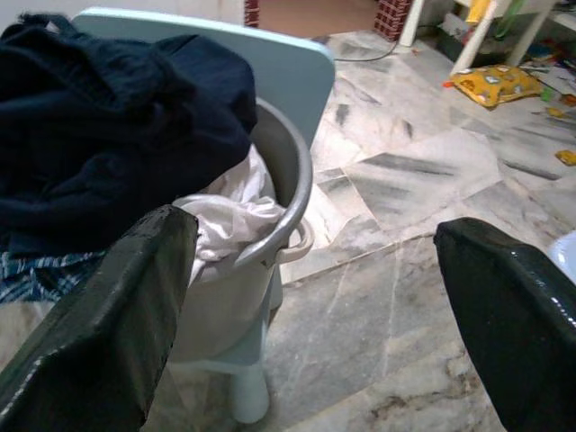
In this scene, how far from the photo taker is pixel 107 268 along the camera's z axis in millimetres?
67

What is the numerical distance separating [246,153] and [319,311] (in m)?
0.669

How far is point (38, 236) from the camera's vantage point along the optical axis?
279 millimetres

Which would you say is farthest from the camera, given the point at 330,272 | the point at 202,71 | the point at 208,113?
the point at 330,272

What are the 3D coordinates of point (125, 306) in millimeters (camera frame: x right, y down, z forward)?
(-27, 15, 61)

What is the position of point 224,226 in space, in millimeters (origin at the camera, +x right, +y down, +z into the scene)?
(-53, 11, 317)

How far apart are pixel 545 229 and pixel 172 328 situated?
4.713 ft

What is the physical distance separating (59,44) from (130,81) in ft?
0.170

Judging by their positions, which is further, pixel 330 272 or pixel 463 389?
pixel 330 272

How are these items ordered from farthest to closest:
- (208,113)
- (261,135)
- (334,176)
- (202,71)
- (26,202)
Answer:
(334,176), (261,135), (202,71), (208,113), (26,202)

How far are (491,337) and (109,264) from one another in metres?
0.078

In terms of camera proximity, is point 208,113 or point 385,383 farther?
point 385,383

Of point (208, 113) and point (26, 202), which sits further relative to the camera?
point (208, 113)

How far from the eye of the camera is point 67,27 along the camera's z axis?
267 millimetres

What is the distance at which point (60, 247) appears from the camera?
0.286 meters

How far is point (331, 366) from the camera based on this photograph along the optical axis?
0.849m

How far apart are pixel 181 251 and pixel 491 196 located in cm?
141.3

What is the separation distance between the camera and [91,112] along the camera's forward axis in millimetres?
263

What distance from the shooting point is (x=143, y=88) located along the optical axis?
26.1 centimetres

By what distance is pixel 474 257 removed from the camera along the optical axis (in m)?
0.081

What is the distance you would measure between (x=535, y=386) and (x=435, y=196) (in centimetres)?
128.2

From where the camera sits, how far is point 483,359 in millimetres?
79

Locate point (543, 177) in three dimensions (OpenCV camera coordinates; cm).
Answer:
(97.5, -13.6, 138.4)
